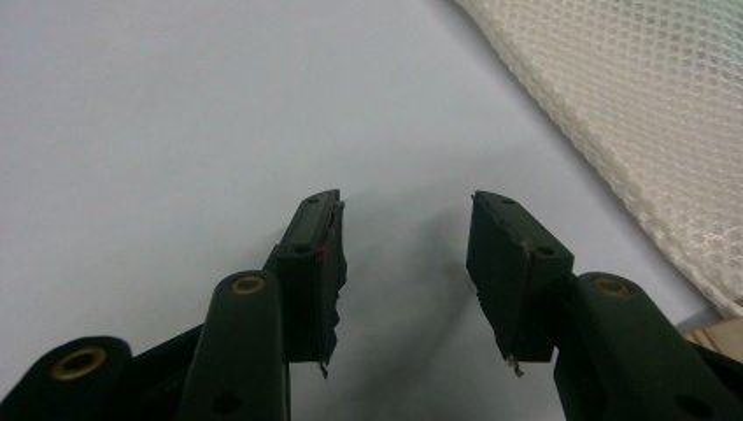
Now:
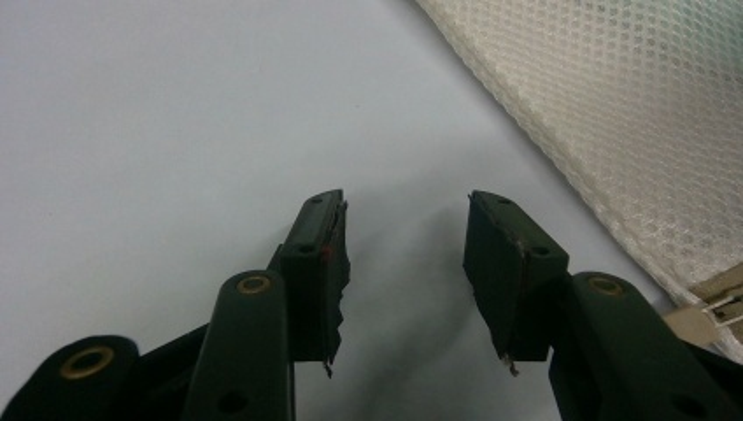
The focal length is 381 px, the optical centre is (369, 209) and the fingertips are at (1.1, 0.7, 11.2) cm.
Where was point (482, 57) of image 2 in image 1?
[529, 63]
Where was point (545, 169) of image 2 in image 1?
[588, 176]
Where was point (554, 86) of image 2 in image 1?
[600, 95]
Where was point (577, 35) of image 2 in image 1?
[625, 46]
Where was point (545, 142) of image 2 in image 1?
[590, 150]
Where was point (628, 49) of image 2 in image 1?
[677, 62]
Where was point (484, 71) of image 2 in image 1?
[530, 77]
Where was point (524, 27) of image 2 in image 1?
[572, 35]
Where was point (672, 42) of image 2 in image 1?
[722, 56]
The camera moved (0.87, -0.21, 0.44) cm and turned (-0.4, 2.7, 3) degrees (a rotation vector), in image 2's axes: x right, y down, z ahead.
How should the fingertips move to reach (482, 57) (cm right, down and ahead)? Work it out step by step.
Match in image 1: (529, 63)
Lens distortion: small
Without the rotation = (529, 63) rotated by (0.4, -2.7, -3) degrees = (501, 55)
Parallax in x = 501 - 482 = 19 px
Pixels from centre = 501 - 369 = 132 px
Depth = (focal length * move right - pixels from centre * move ahead) / parallax = (381 * 0.87 - 132 * 0.44) / 19 = (331.47 - 58.08) / 19 = 273.39 / 19 = 14.4 cm
Right of the camera = (x - centre x) * depth / focal length = (482 - 369) * 14.4 / 381 = 4.3 cm
Down from the camera = (y - centre y) * depth / focal length = (57 - 209) * 14.4 / 381 = -5.7 cm
From the fingertips = (right, down, depth) - fingertips = (4.3, -5.7, 14.4) - (1.1, 0.7, 11.2) = (3.2, -6.4, 3.2) cm
Between the fingers? no
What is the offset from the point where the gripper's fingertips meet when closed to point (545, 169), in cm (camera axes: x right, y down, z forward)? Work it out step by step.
Match in image 1: (588, 176)
Lens distortion: small
Without the rotation = (588, 176) rotated by (0.4, -2.7, -3) degrees = (563, 164)
Parallax in x = 563 - 545 = 18 px
Pixels from centre = 563 - 369 = 194 px
Depth = (focal length * move right - pixels from centre * move ahead) / parallax = (381 * 0.87 - 194 * 0.44) / 18 = (331.47 - 85.36) / 18 = 246.11 / 18 = 13.7 cm
Right of the camera = (x - centre x) * depth / focal length = (545 - 369) * 13.7 / 381 = 6.3 cm
Down from the camera = (y - centre y) * depth / focal length = (169 - 209) * 13.7 / 381 = -1.4 cm
From the fingertips = (right, down, depth) - fingertips = (6.3, -1.4, 13.7) - (1.1, 0.7, 11.2) = (5.2, -2.1, 2.5) cm
Between the fingers? no
